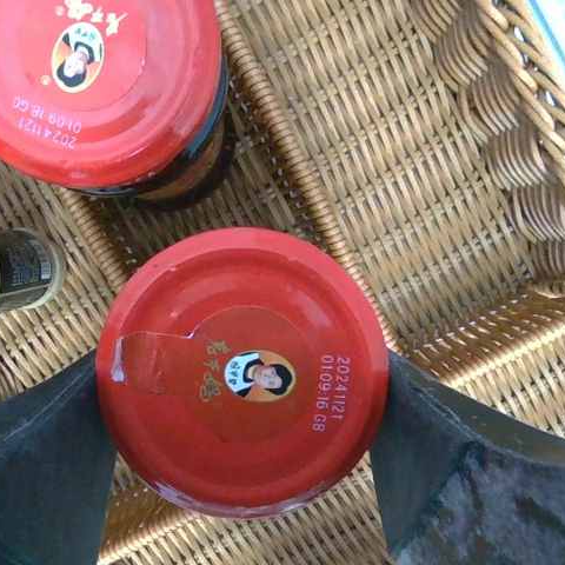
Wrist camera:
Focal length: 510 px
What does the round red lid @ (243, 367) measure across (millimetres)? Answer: 63 mm
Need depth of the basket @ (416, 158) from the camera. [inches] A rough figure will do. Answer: 10 in
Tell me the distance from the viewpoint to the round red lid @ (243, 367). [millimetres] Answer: 110 mm
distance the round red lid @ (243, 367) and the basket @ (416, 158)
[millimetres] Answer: 185 mm
